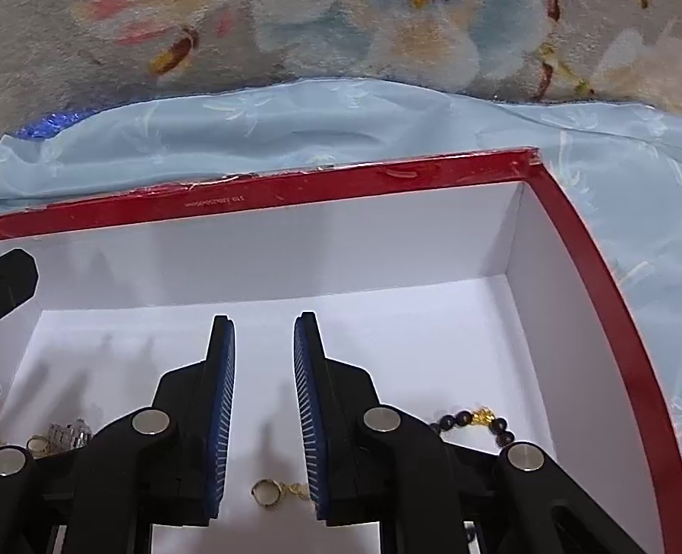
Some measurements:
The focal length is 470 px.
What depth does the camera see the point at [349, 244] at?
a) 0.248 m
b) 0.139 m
a)
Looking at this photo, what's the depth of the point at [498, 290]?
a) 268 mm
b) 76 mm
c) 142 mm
a)
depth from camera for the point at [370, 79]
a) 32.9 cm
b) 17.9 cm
a)
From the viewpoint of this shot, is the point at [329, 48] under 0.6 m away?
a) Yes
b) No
a)
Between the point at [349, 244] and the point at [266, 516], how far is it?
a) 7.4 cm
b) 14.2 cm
b)
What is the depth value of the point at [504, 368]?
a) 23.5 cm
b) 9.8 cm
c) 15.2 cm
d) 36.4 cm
a)
